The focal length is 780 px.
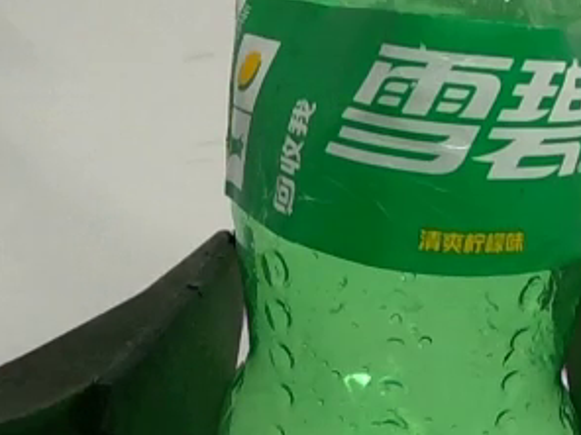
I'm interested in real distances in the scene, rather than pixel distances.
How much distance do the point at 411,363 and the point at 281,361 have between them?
2.1 centimetres

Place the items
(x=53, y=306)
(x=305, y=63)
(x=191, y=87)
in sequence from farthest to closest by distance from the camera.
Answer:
(x=191, y=87) > (x=53, y=306) > (x=305, y=63)

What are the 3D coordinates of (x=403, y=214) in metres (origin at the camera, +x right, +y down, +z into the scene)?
(0.014, 0.000, 0.098)

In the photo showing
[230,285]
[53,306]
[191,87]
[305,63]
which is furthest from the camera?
[191,87]

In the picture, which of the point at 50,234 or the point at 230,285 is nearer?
the point at 230,285

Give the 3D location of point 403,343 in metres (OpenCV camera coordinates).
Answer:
(0.015, 0.017, 0.106)

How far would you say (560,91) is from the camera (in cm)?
9.2

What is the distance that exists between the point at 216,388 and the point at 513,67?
0.063 m

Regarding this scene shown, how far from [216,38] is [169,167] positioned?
135 millimetres

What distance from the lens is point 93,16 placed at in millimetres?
711

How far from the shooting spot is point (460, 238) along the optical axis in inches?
3.85

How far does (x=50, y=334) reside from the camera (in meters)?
0.588

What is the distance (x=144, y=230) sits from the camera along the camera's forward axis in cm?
61.9

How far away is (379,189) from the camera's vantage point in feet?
0.320

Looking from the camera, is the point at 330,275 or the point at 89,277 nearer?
the point at 330,275

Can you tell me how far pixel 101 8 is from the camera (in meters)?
0.714

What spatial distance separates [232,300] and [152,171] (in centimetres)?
52.8

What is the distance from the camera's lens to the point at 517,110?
0.092 meters

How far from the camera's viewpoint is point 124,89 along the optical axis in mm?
676

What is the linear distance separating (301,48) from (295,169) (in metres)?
0.016

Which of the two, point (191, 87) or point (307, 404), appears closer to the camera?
point (307, 404)

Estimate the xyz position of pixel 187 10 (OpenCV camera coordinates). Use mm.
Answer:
(-93, -189, 710)
